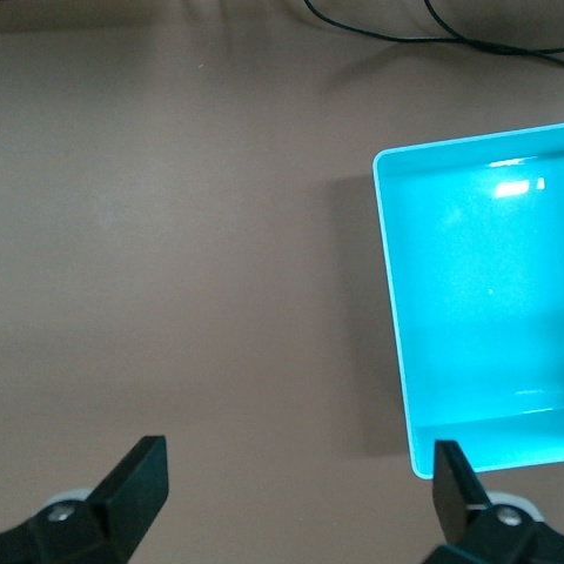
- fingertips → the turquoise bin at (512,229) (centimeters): 43.5
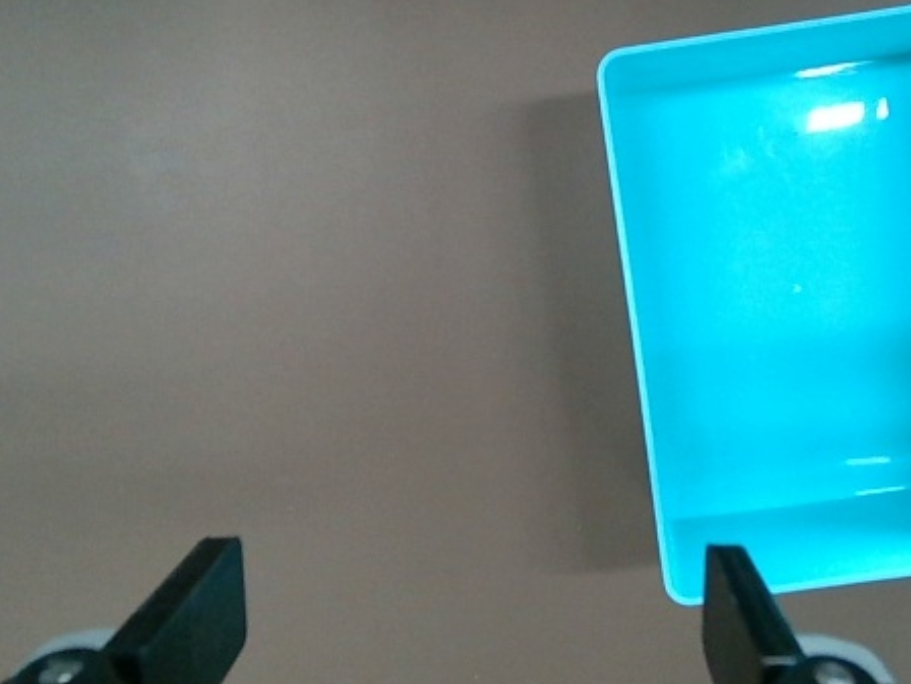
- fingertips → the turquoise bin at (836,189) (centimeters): 44.5
